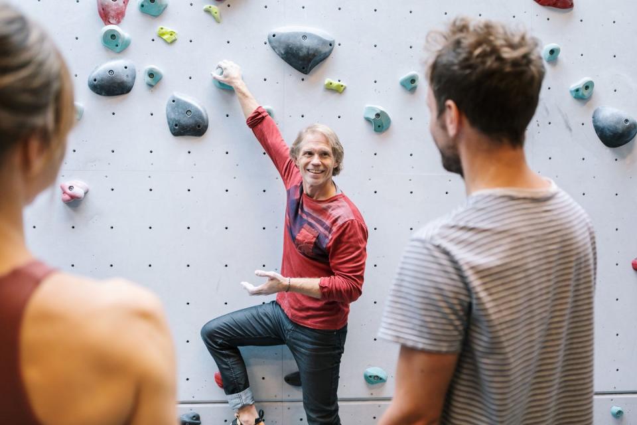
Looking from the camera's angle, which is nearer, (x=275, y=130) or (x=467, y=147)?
(x=467, y=147)

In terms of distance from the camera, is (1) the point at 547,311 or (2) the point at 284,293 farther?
(2) the point at 284,293

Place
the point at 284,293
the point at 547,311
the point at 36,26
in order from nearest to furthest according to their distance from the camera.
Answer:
the point at 36,26 → the point at 547,311 → the point at 284,293

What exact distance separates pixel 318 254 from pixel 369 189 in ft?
1.58

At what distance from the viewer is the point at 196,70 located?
2301mm

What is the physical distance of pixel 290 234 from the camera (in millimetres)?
2127

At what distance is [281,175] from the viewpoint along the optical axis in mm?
2213

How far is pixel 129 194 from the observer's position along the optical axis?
2.31 m

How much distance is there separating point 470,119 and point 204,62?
64.5 inches

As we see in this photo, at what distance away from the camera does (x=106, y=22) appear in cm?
227

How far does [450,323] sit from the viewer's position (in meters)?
0.84

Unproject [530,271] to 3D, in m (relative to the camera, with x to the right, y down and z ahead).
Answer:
(0.32, 0.09, 0.86)

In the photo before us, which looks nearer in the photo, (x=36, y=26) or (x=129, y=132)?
(x=36, y=26)

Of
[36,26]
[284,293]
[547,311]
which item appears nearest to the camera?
[36,26]

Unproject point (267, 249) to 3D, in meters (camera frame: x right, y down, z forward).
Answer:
(-0.21, 0.15, 2.36)

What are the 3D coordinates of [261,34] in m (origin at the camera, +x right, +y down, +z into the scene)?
(-0.23, -0.72, 2.31)

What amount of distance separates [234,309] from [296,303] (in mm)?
387

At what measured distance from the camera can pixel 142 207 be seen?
2.31 m

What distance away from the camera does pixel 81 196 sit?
2250 mm

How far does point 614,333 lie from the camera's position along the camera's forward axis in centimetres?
256

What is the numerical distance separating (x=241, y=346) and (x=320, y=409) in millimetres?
450

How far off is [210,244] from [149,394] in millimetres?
1801

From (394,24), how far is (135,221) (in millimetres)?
1339
